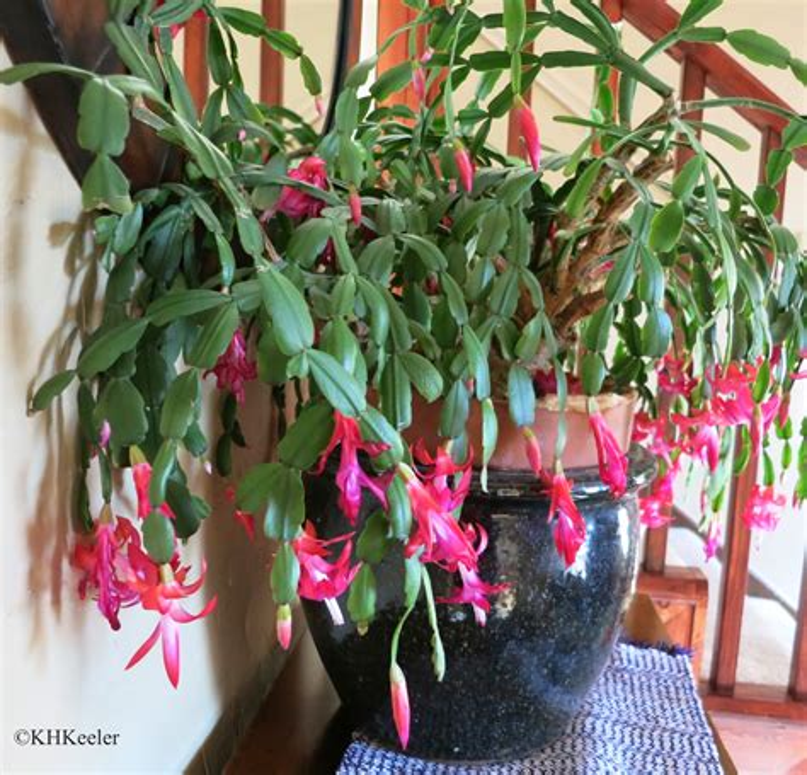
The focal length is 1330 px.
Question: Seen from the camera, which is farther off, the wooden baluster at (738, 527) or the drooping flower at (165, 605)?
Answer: wooden baluster

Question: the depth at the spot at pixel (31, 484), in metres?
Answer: 0.740

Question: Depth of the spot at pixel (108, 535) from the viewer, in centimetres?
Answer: 76.2

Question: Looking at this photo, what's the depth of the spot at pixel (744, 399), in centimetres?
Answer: 97.5

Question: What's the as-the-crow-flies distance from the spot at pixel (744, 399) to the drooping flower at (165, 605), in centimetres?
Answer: 45.8

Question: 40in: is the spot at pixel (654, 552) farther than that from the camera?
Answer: yes

